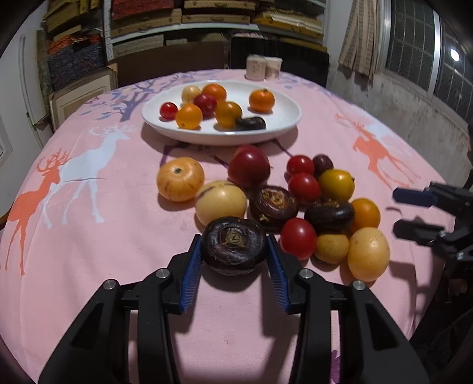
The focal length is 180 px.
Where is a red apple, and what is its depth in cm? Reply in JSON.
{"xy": [248, 168], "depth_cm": 15.5}
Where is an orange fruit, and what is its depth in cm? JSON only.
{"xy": [217, 91], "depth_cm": 27.0}
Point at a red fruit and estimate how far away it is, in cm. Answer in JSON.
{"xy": [298, 240], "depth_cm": 11.3}
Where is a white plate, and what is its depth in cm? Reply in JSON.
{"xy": [286, 115], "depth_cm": 27.3}
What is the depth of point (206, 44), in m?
1.01
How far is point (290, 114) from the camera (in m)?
0.27
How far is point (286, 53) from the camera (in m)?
1.13
